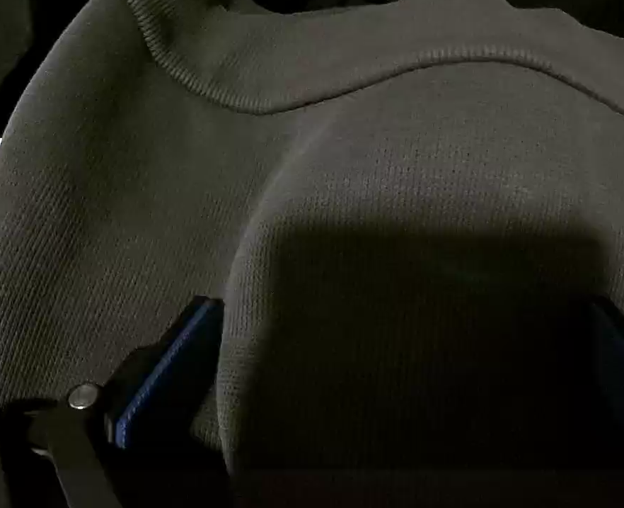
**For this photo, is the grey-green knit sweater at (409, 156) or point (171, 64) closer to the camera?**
Pretty sure it's the grey-green knit sweater at (409, 156).

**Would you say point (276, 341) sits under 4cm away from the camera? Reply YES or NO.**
NO

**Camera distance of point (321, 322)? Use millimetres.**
That's 112mm.

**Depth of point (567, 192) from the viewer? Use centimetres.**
Estimated at 11.0cm.

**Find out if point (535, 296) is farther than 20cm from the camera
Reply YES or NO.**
NO

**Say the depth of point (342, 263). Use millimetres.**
Estimated at 115mm.

